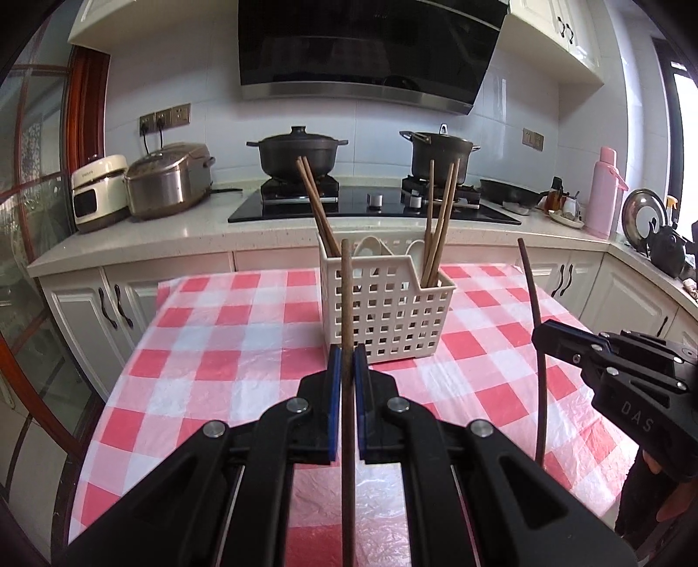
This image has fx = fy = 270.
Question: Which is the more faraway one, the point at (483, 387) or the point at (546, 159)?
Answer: The point at (546, 159)

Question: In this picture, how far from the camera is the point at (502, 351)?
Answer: ~13.7 inches

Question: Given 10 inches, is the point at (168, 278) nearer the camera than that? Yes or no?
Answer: No

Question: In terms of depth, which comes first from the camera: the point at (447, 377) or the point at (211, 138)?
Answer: The point at (447, 377)

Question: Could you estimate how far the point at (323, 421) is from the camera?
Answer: ~2.8 inches

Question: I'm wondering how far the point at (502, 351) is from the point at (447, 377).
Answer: ~4.5 inches

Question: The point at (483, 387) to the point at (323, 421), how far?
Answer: ~11.5 inches

